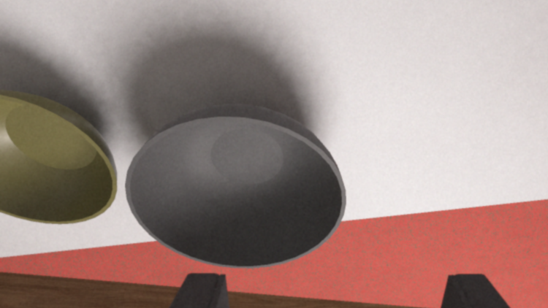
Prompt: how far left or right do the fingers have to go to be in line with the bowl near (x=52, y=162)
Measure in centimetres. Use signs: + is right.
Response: -20.9

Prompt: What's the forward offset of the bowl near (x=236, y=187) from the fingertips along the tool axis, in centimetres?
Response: 18.4

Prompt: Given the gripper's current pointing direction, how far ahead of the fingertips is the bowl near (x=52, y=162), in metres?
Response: 0.172

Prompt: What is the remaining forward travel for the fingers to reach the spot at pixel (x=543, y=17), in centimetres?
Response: 16.0

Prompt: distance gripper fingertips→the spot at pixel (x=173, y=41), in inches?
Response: 7.5

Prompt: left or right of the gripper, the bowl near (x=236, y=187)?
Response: left

